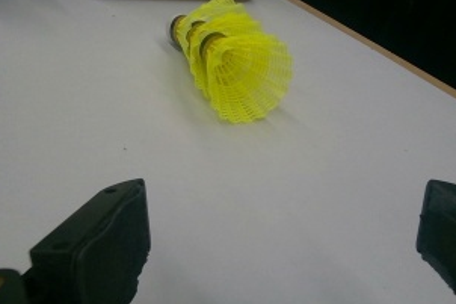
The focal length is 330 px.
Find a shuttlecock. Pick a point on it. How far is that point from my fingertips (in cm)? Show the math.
Where the fingertips would meet: pixel (280, 199), depth ≈ 11.2 cm
Shuttlecock: pixel (234, 56), depth ≈ 23.8 cm
Ahead = object depth - fingertip depth = 23.8 - 11.2 = 12.6 cm
Right of the fingertips ≈ -2.3 cm
Down from the fingertips ≈ -9.4 cm
Distance = √(ahead² + right² + down²) = √(12.6² + (-2.3)² + (-9.4)²) = 15.9 cm
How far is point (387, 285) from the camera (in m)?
0.17
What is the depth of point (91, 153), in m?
0.18
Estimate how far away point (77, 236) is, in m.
0.07
